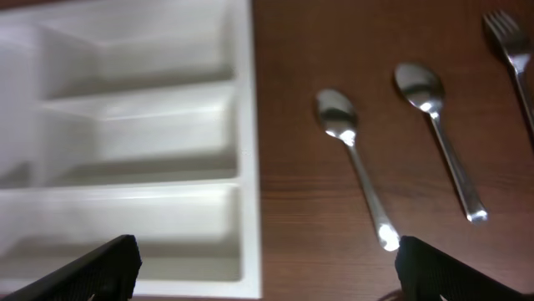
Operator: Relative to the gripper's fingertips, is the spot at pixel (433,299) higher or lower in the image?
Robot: Lower.
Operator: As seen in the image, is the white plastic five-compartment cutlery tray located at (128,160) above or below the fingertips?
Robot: Above.
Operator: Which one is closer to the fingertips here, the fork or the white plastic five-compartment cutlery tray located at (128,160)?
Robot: The white plastic five-compartment cutlery tray.
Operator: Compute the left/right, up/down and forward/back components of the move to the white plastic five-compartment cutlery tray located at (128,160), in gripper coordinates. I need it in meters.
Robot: Left: 0.176 m, down: 0.085 m and forward: 0.236 m.
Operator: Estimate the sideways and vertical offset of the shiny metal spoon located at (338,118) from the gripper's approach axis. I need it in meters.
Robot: Right: 0.083 m and down: 0.025 m.
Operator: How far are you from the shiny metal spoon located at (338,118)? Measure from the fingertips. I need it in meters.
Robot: Approx. 0.243 m.
